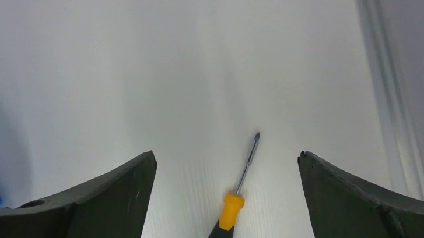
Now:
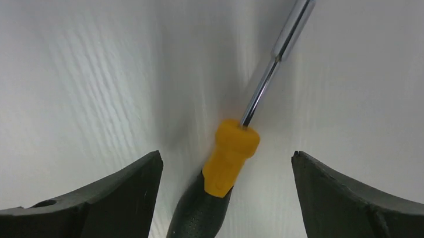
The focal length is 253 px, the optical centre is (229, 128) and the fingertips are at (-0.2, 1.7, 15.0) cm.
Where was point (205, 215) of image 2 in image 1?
out of view
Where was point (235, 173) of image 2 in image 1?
[234, 216]
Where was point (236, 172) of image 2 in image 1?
[235, 216]
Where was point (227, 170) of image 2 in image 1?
[230, 214]
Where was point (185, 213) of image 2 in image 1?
out of view
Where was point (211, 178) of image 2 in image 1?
[222, 220]
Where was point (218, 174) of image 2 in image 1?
[225, 217]
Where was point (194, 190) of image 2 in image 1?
[214, 230]
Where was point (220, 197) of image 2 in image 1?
[227, 230]
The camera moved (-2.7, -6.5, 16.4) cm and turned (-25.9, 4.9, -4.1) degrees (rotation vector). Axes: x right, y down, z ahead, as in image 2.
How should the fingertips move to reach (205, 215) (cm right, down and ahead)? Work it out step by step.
In image 1: out of view, so can't triangulate
Depth by eye ~ 15.7 cm
Right of the camera = (x - centre x) * depth / focal length = (205 - 229) * 15.7 / 253 = -1.5 cm
Down from the camera = (y - centre y) * depth / focal length = (215 - 128) * 15.7 / 253 = 5.4 cm
Offset = (right, down, depth) - fingertips = (-1.5, 5.4, 15.7) - (-0.2, 1.7, 15.0) = (-1.3, 3.7, 0.7) cm
Between the fingers? no
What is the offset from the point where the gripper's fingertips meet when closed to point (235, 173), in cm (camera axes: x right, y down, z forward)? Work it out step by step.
In image 1: (234, 216)
Lens distortion: small
With the camera's turn undone = (234, 216) rotated by (25.9, -4.9, 4.1) degrees = (210, 98)
Shift in y = 98 - 173 = -75 px
Pixels from centre = 98 - 128 = -30 px
Depth = (focal length * move down - pixels from centre * move ahead) / shift = (253 * (-6.5) - (-30) * 16.4) / (-75) = (-1644.5 - (-492)) / (-75) = -1152.5 / (-75) = 15.4 cm
Right of the camera = (x - centre x) * depth / focal length = (235 - 229) * 15.4 / 253 = 0.4 cm
Down from the camera = (y - centre y) * depth / focal length = (173 - 128) * 15.4 / 253 = 2.7 cm
Offset = (right, down, depth) - fingertips = (0.4, 2.7, 15.4) - (-0.2, 1.7, 15.0) = (0.6, 1.0, 0.4) cm
Between the fingers? yes
